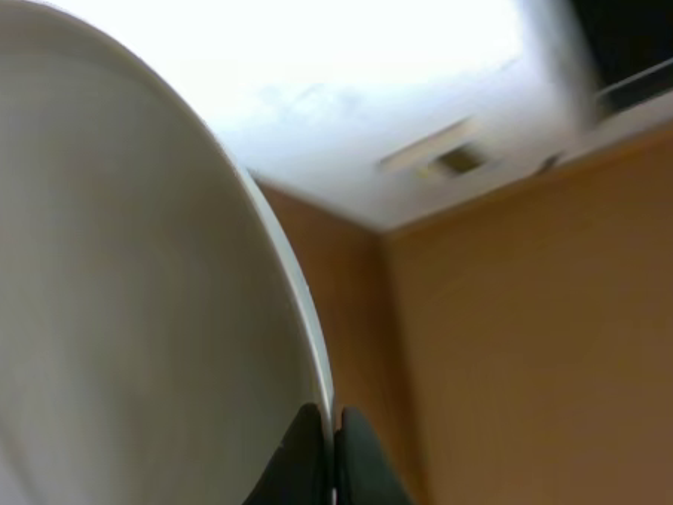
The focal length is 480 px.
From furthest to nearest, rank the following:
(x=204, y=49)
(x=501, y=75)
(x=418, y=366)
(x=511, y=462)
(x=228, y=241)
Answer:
(x=418, y=366)
(x=511, y=462)
(x=501, y=75)
(x=204, y=49)
(x=228, y=241)

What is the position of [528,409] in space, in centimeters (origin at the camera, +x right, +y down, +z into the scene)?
(28.7, 23.5, 72.4)

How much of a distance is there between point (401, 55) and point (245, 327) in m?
0.439

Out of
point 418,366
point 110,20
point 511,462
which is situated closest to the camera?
point 110,20

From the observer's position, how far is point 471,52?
0.487 meters

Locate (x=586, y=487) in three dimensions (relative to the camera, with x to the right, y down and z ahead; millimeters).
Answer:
(347, 327, 668)

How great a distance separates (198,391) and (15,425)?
2.01 inches

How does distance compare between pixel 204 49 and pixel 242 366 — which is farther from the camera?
pixel 204 49

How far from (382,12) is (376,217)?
0.455 metres

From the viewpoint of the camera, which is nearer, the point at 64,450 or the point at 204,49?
the point at 64,450

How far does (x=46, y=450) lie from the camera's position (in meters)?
0.111

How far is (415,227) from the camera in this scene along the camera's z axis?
0.877m

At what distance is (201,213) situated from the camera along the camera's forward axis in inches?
3.76

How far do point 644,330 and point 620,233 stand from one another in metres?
0.139

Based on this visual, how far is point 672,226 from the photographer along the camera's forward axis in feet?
2.189

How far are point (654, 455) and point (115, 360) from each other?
0.747 m

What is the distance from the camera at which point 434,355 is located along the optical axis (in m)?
0.815

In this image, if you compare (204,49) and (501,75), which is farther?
(501,75)

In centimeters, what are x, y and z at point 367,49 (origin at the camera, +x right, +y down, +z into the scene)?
(3.0, -19.4, 46.1)

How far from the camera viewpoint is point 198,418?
10.2 cm

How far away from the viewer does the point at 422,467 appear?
2.496 ft

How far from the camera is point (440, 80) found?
0.522 m

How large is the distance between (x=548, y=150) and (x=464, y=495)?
0.541 m
